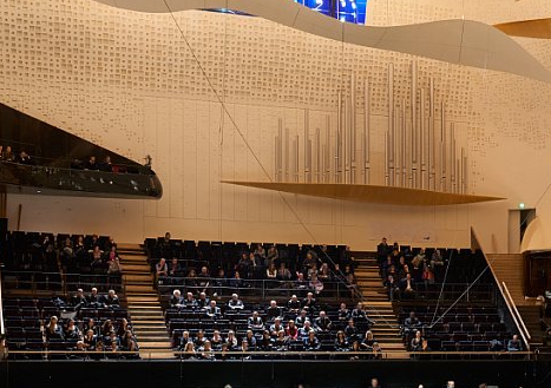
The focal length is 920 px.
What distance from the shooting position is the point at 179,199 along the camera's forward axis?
27589mm

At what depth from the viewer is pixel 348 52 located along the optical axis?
29097 mm

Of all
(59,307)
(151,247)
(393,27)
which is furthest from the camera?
(151,247)

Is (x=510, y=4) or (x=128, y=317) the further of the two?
(x=510, y=4)

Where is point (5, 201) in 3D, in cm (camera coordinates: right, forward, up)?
(-727, 2593, -21)

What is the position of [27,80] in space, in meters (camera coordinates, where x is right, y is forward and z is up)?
(-6.76, 26.40, 3.10)

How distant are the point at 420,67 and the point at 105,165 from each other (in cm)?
1045

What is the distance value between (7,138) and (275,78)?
7984mm

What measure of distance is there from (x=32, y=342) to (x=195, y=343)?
3536mm

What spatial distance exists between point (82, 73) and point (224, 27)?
14.5 feet

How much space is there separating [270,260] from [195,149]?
14.4 ft

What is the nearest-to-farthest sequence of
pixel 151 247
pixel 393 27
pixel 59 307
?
1. pixel 393 27
2. pixel 59 307
3. pixel 151 247

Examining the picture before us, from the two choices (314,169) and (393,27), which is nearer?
(393,27)

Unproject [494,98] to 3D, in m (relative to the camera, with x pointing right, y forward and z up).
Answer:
(7.11, 29.46, 3.10)

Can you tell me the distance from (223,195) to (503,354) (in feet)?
32.7

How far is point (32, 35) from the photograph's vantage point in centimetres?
2651

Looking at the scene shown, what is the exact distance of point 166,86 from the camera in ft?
90.8

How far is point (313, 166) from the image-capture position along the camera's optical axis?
28.1m

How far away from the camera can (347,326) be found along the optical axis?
22.8 m

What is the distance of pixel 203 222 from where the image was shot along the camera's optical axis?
27.7 m

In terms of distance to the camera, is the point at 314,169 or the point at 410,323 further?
the point at 314,169

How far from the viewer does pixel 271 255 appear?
25807 millimetres

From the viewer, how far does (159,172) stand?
27430mm
